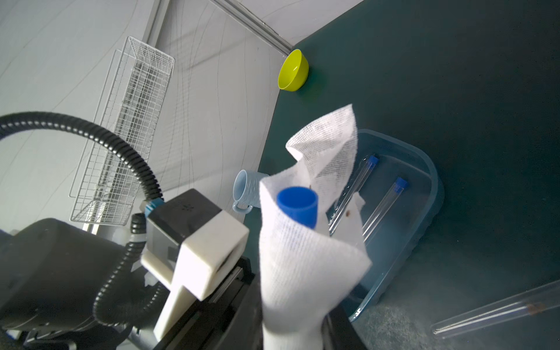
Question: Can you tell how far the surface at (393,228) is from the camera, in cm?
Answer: approximately 28.9 centimetres

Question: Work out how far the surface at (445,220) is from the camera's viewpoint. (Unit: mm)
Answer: approximately 246 millimetres

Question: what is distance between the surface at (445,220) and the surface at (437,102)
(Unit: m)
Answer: approximately 0.159 metres

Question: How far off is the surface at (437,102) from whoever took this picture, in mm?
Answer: approximately 287 millimetres

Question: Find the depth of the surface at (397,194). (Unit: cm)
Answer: approximately 29.7 centimetres

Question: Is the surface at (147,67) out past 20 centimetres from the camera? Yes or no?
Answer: yes

